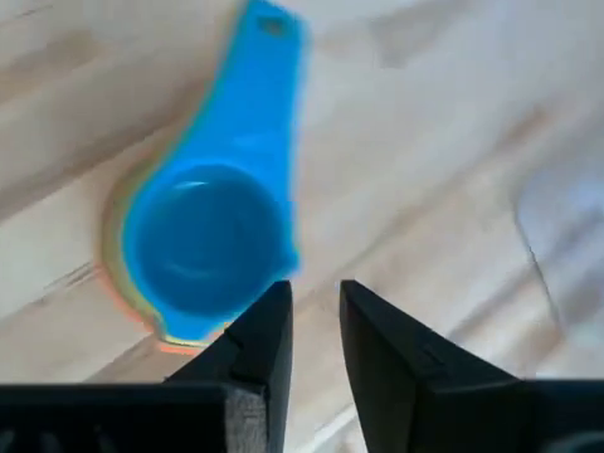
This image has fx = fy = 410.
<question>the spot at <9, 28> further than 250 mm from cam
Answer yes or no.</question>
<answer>No.</answer>
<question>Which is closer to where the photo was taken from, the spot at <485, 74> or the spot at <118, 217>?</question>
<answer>spot at <118, 217></answer>
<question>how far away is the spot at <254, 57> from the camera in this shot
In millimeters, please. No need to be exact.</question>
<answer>162</answer>
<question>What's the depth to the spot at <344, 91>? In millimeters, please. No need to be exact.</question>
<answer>244</answer>
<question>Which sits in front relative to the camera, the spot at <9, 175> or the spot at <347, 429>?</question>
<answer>spot at <9, 175></answer>
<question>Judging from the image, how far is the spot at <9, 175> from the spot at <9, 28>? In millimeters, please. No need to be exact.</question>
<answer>66</answer>
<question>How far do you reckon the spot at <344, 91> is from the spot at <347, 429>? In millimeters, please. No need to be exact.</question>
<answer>221</answer>
